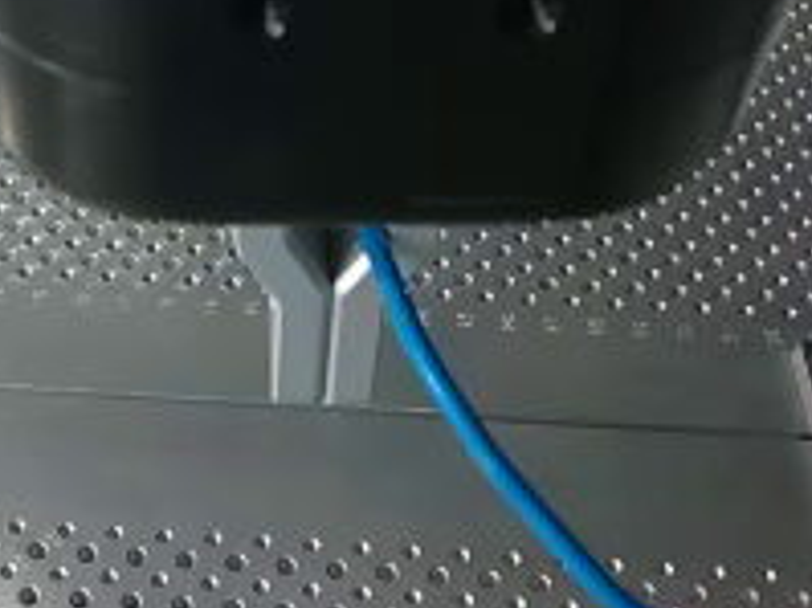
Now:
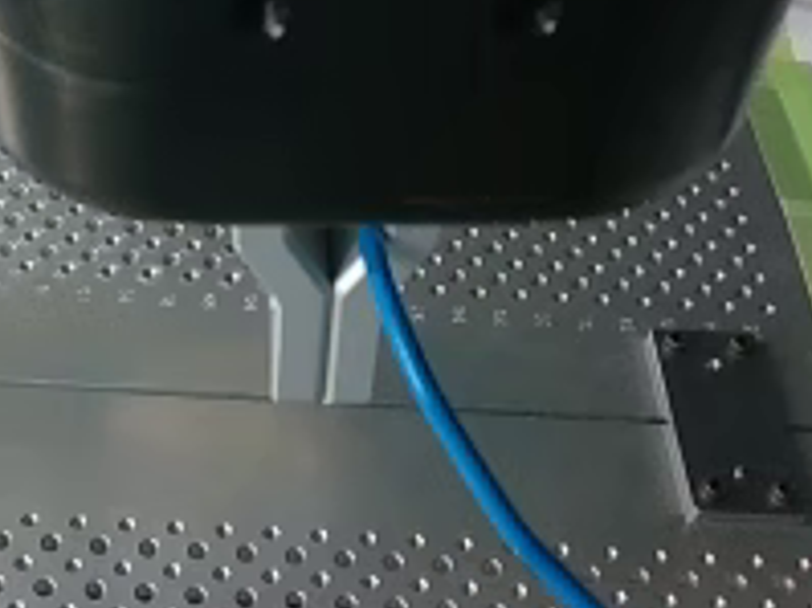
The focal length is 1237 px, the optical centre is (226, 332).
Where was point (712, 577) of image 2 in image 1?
out of view
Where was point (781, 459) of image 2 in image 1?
out of view
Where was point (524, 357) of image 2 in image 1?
[665, 370]
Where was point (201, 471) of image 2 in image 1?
[336, 487]
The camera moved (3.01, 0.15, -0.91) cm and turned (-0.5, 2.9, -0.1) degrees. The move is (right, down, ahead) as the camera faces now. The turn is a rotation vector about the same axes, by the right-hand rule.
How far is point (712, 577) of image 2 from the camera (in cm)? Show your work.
Same point in image 1: out of view, so can't triangulate
Depth by eye ≈ 50.9 cm
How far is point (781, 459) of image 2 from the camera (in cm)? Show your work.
Same point in image 1: out of view, so can't triangulate
Depth by eye ≈ 54.4 cm
